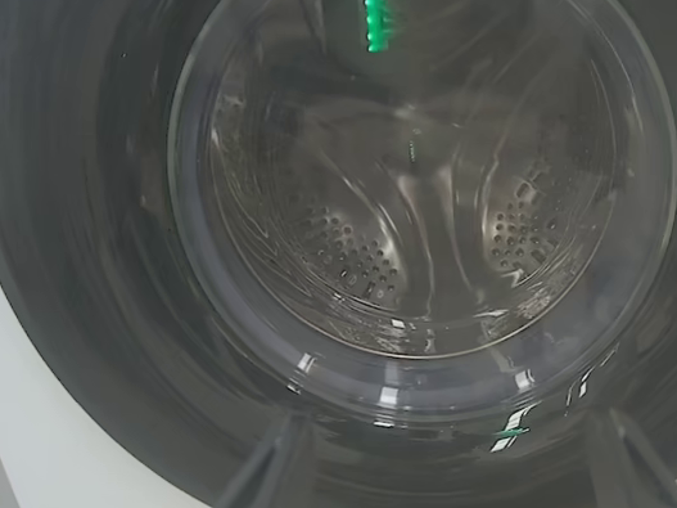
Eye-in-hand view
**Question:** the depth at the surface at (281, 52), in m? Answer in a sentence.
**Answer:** The camera sees the surface at (281, 52) at a depth of 0.363 m.

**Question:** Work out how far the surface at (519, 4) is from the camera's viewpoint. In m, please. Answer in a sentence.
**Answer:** Measured from the camera, the surface at (519, 4) is 0.335 m away.

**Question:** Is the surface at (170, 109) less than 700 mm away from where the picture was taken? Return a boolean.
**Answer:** True

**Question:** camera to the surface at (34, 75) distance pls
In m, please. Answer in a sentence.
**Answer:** From the lens, the surface at (34, 75) is about 0.340 m away.

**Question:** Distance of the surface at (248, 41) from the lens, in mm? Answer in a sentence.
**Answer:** The surface at (248, 41) has a depth from the camera of 356 mm.

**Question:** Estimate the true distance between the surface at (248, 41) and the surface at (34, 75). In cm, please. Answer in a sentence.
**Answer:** The real-world distance between the surface at (248, 41) and the surface at (34, 75) is approximately 10.2 cm.

